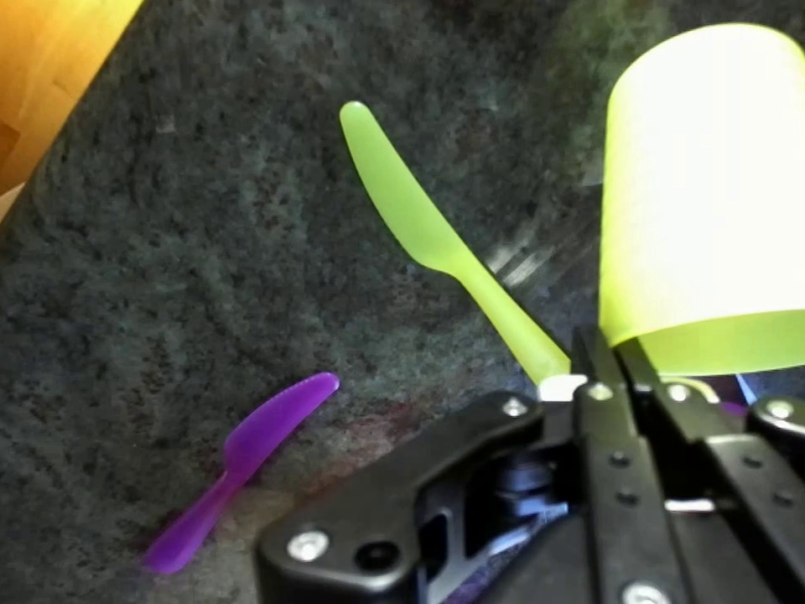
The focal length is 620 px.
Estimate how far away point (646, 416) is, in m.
0.13
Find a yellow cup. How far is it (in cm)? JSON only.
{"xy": [728, 194], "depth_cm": 13.9}
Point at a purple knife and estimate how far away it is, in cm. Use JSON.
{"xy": [241, 470], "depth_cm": 32.2}
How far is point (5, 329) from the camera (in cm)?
27.1
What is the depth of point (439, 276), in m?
0.27
